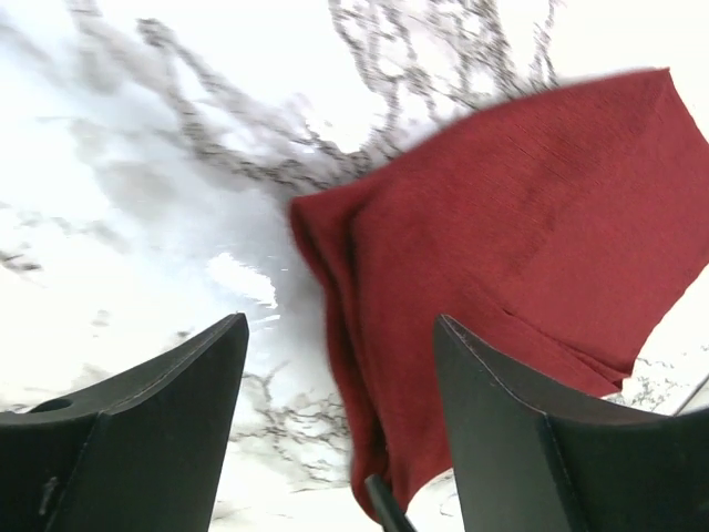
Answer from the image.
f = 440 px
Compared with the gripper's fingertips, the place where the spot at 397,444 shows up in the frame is lower.
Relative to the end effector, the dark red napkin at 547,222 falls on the right.
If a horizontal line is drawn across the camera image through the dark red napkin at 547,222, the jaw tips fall below it.
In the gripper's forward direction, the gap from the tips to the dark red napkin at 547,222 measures 10.5 cm.
